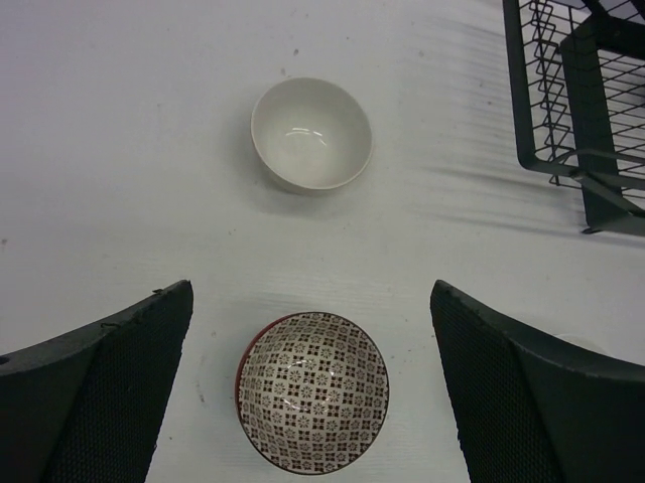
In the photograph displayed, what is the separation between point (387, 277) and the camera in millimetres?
411

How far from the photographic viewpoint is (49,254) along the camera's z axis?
33.7 cm

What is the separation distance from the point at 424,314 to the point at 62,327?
1.099ft

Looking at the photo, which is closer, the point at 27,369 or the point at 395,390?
the point at 27,369

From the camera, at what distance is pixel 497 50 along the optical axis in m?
0.533

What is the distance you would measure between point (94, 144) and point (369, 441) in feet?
1.176

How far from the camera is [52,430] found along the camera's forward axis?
0.247 ft

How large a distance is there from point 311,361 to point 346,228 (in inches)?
5.53

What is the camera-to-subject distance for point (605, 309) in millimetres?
474

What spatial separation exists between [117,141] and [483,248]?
1.318ft

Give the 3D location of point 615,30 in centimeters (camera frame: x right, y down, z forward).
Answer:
(38.0, -28.4, 51.6)

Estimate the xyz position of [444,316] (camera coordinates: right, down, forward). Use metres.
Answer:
(0.039, 0.024, 0.131)

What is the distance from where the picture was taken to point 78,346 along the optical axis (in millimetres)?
87

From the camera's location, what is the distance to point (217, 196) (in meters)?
0.386

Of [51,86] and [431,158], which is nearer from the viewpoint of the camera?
[51,86]

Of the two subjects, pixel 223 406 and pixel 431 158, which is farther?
pixel 431 158

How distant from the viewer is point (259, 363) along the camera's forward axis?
31.7 centimetres

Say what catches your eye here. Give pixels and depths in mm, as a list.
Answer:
- cream bowl (310, 135): 429 mm
- patterned bowl (314, 390): 343 mm
